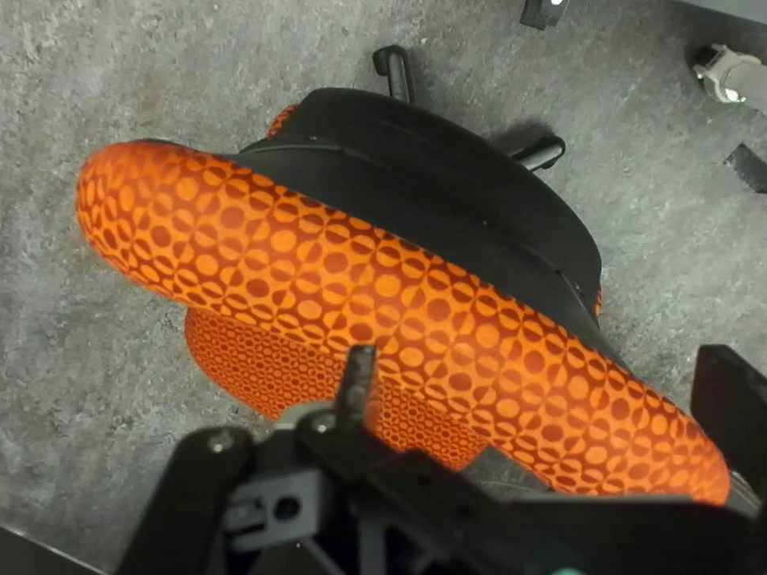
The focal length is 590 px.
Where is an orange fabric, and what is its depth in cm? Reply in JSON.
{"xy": [231, 244], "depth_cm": 31.1}
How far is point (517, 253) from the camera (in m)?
0.561
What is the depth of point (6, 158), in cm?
133.1
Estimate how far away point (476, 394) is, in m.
0.323
